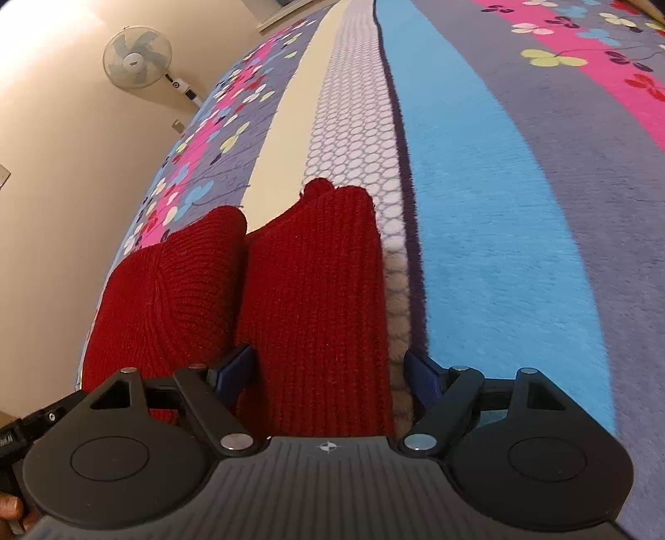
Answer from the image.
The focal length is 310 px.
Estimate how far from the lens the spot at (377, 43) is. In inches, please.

About 17.0 inches.

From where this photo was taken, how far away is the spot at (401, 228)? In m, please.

Roughly 0.208 metres.

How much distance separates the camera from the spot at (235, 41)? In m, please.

About 1.458 metres.

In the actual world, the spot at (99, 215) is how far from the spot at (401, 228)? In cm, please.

I get 159.5 centimetres.

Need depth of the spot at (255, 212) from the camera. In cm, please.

It's about 32.5 centimetres away.

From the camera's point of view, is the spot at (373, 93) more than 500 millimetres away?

No

